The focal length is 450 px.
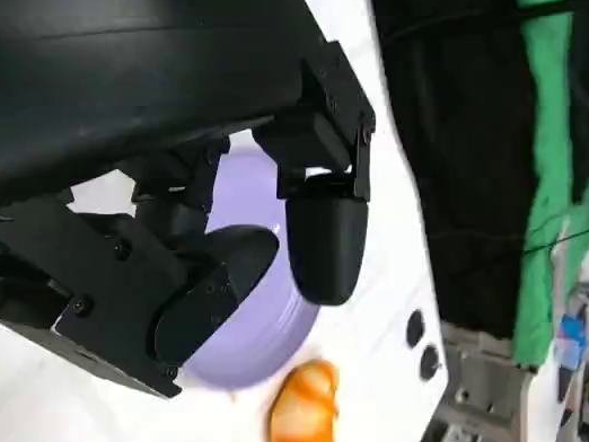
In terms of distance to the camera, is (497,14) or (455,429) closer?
(497,14)

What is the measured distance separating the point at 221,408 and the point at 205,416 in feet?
0.05

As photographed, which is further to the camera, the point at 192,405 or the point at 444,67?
the point at 444,67

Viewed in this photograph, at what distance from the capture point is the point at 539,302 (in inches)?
34.70

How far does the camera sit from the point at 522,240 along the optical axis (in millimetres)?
863

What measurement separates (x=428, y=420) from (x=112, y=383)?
565 millimetres

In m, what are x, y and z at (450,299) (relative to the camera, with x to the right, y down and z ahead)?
(0.356, 0.180, 1.003)

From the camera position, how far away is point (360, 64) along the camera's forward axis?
50.8 cm

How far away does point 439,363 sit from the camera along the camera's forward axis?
714mm

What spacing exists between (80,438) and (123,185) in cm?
16.4

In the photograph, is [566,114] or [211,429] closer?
[211,429]

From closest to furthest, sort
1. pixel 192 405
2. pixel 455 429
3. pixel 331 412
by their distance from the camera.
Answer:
pixel 192 405 → pixel 331 412 → pixel 455 429

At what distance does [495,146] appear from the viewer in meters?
0.84

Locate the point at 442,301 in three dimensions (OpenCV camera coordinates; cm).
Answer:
(34.2, 18.7, 101.7)

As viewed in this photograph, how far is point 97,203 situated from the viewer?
0.28 metres

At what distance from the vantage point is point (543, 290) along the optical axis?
0.88 m

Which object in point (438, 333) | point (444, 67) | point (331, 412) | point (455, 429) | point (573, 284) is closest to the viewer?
point (331, 412)

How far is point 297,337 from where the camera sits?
41.2 cm

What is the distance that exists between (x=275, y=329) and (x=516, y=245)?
0.66 meters

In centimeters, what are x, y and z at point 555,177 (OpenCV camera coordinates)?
(52.5, -8.8, 87.0)

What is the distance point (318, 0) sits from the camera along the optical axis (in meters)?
0.45

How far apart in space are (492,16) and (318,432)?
2.441 feet

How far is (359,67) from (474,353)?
2.524 ft
